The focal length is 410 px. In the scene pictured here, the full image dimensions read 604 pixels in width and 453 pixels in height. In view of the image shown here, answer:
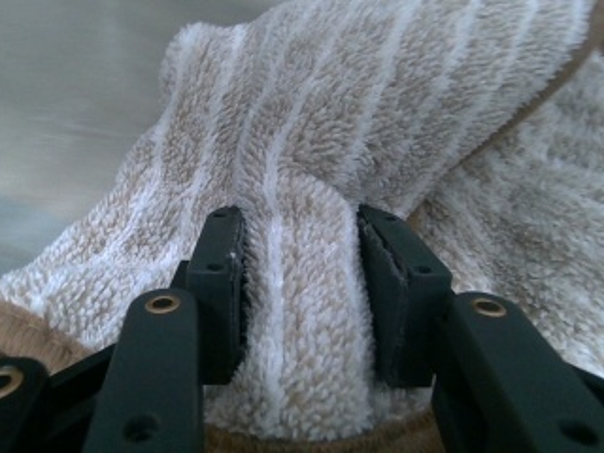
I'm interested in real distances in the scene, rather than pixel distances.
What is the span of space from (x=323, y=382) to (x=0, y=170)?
121 millimetres

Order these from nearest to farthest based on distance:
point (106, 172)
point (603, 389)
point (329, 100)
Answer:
point (603, 389), point (329, 100), point (106, 172)

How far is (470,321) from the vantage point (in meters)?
0.067

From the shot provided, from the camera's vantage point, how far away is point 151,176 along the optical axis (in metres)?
0.107

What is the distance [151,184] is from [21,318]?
0.142ft

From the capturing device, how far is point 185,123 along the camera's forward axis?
4.22 inches

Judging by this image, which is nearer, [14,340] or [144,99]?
[14,340]

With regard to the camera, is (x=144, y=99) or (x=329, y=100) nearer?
(x=329, y=100)

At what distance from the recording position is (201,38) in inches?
4.41

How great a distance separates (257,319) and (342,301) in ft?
0.056

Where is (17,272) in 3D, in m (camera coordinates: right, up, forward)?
(-0.065, -0.011, 0.088)

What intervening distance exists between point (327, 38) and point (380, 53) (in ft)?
0.042

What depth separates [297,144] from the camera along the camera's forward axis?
0.304ft

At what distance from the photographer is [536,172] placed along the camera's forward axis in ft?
0.419

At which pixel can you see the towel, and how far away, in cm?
(395, 142), 9.5 cm

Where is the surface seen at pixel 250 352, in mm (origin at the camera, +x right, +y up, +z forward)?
(-10, -24, 77)

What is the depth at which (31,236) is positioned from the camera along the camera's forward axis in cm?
11.3

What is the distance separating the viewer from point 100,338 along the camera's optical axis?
0.267ft
